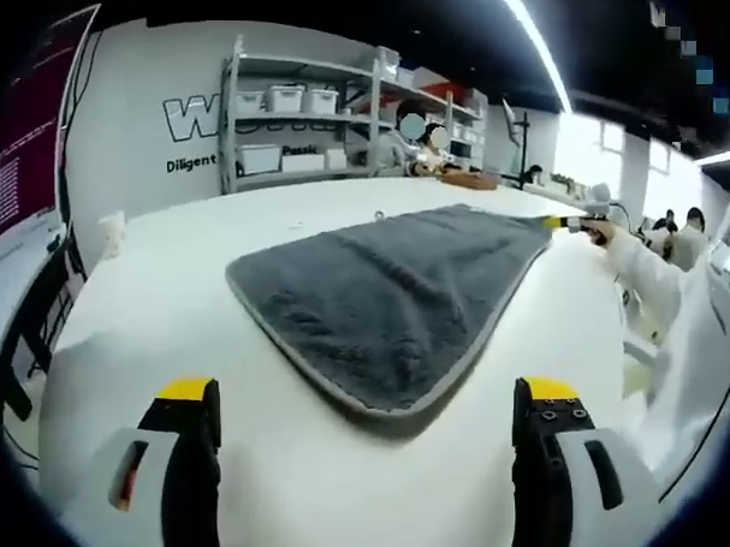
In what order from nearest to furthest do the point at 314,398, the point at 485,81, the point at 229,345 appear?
the point at 314,398 → the point at 229,345 → the point at 485,81

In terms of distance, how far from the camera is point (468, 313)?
252 mm

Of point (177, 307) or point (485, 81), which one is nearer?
point (177, 307)

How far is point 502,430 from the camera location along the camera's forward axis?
13.3 centimetres

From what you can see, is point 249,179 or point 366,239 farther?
point 249,179

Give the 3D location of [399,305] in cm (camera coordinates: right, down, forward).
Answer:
(3.6, 3.4, 26.2)

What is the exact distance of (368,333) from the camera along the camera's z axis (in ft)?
0.726

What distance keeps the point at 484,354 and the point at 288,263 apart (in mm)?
267

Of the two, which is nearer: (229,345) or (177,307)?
(229,345)

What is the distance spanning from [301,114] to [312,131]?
0.801m

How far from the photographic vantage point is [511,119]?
1.613 meters

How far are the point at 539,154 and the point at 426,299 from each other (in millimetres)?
6891

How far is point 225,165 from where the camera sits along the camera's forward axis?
6.870ft

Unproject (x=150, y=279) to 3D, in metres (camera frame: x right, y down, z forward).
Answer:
(-0.327, 0.010, 0.289)

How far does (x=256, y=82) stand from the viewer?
1.909m

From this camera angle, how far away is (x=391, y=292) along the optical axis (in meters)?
0.284

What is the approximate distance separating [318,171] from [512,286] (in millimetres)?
2433

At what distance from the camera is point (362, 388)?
165 mm

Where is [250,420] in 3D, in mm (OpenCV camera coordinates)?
(-76, 98, 138)

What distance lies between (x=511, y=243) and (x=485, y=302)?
0.268m

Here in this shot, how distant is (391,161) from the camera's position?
1668 mm

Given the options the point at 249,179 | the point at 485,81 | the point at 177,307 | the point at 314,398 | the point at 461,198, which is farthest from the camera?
the point at 485,81

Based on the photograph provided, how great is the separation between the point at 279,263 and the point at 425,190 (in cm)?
87.9
